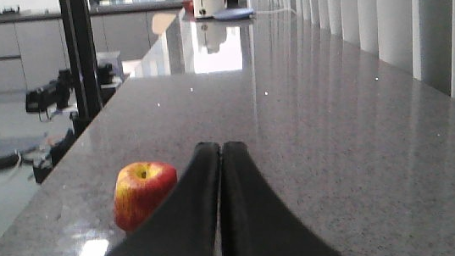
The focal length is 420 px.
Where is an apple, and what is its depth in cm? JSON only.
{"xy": [143, 185], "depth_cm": 41.6}
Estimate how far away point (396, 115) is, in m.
0.707
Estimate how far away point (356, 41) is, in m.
1.319
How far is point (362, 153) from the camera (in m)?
0.585
